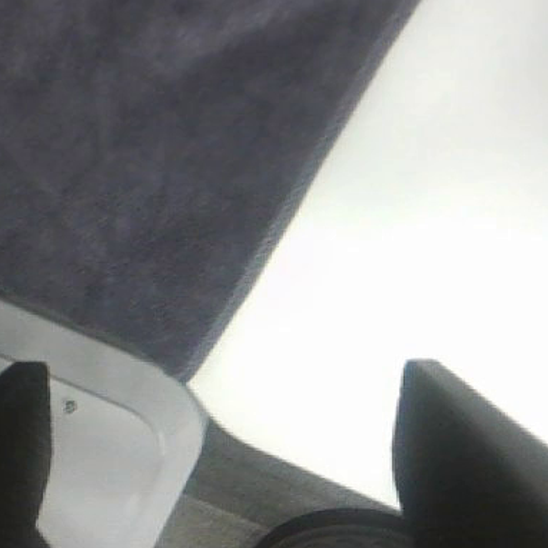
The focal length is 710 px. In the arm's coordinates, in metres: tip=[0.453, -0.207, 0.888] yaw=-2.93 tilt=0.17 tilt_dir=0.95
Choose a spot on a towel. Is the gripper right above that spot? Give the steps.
Towel: pixel (49, 95)
Where the gripper would land: (266, 131)
Error right in the picture: about -0.077 m
Error up in the picture: about 0.008 m
Picture right, in the arm's axes = (cos(yaw), sin(yaw)) = (cos(-2.93), sin(-2.93)) = (-0.978, -0.210)
Picture up, in the arm's axes = (-sin(yaw), cos(yaw)) = (0.210, -0.978)
Move = error right * picture right + error up * picture up = -0.077 * (-0.978, -0.210) + 0.008 * (0.210, -0.978) = (0.077, 0.008) m
Goal = tip + move = (0.453, -0.207) + (0.077, 0.008) = (0.530, -0.199) m
Distance to move = sqrt(0.077^2 + 0.008^2) = 0.077 m
Lined up (within 0.02 m)? 0.077 >= 0.02, so no
